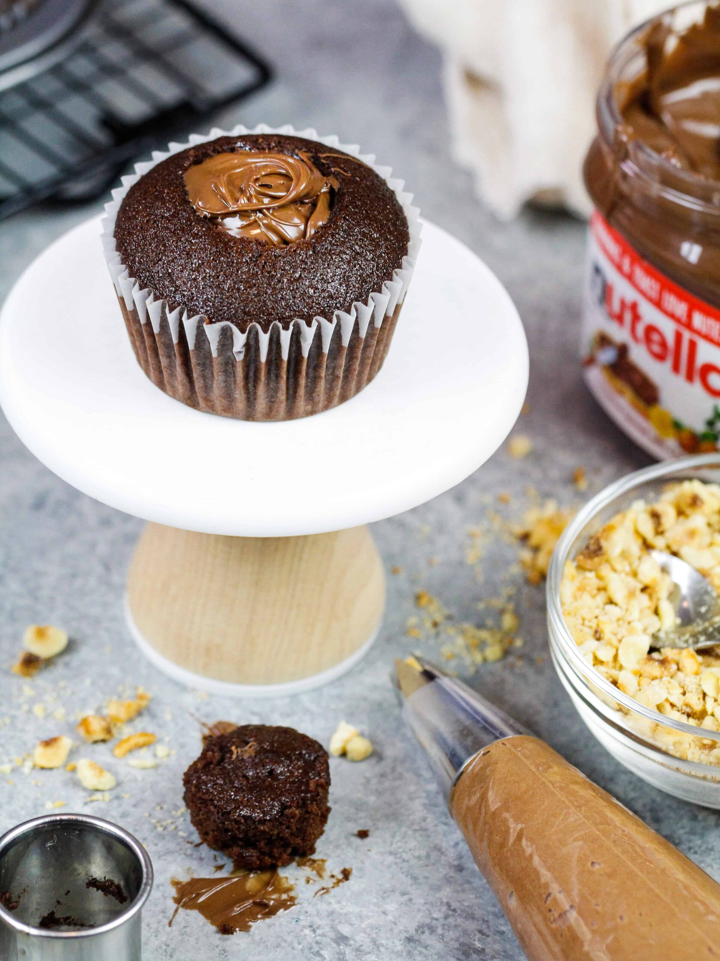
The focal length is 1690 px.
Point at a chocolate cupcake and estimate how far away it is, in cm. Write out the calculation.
Position in the image: (262, 270)
Edges: (112, 270), (409, 270)
Apparent span = 409 - 112 = 297 px
Real span ≈ 6.5 cm
Depth = focal length · real span / apparent span = 1690 · 6.5 / 297 = 37.0 cm
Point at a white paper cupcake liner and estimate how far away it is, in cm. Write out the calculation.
Position in the image: (257, 352)
Edges: (128, 326), (393, 326)
Apparent span = 393 - 128 = 265 px
Real span ≈ 5.9 cm
Depth = focal length · real span / apparent span = 1690 · 5.9 / 265 = 37.6 cm
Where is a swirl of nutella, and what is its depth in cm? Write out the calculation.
Position in the image: (261, 194)
Edges: (186, 184), (328, 204)
Apparent span = √((328 - 186)² + (204 - 184)²) = 143 px
Real span ≈ 3.2 cm
Depth = focal length · real span / apparent span = 1690 · 3.2 / 143 = 37.8 cm
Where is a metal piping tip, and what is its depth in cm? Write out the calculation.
Position in the image: (447, 716)
Edges: (397, 659), (477, 750)
Apparent span = √((477 - 397)² + (750 - 659)²) = 121 px
Real span ≈ 3.0 cm
Depth = focal length · real span / apparent span = 1690 · 3.0 / 121 = 41.9 cm
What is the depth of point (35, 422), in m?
0.376
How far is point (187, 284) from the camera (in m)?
0.367
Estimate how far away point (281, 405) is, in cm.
38.1
